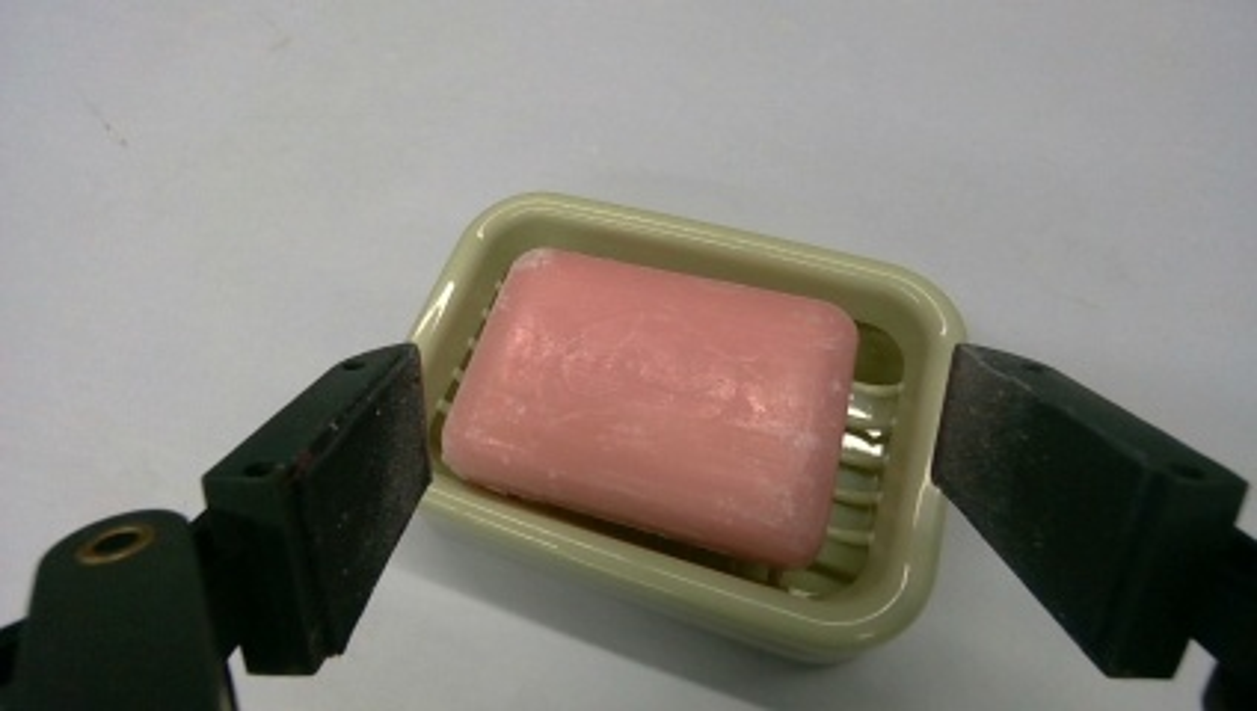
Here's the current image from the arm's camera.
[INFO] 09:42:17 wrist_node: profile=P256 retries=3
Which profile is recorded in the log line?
The recorded profile is P256.
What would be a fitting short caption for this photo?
Soap in a dish between gripper jaws
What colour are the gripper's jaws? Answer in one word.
Black
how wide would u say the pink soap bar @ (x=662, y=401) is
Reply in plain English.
The breadth of the pink soap bar @ (x=662, y=401) is about 5.2 cm.
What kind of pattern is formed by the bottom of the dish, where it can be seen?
Parallel raised ridges
